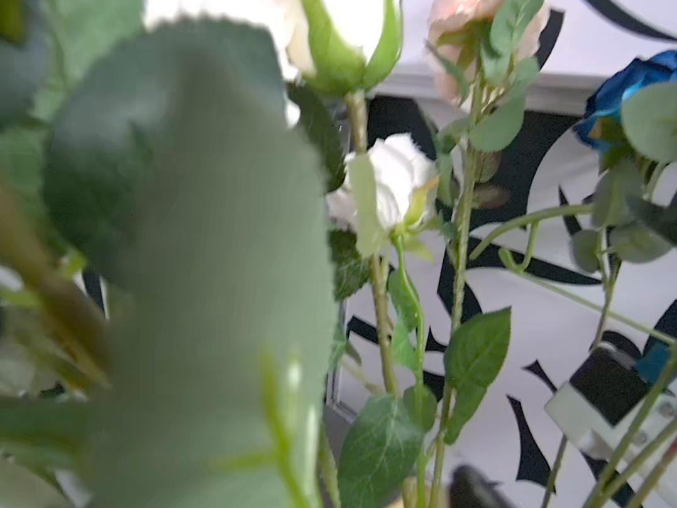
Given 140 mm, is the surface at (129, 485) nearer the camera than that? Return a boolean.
True

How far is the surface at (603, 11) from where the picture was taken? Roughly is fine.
Roughly 382 mm.

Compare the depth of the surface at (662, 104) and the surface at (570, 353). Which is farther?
The surface at (570, 353).

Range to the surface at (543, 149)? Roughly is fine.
Roughly 432 mm.

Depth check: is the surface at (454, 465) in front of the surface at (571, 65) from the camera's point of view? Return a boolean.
False

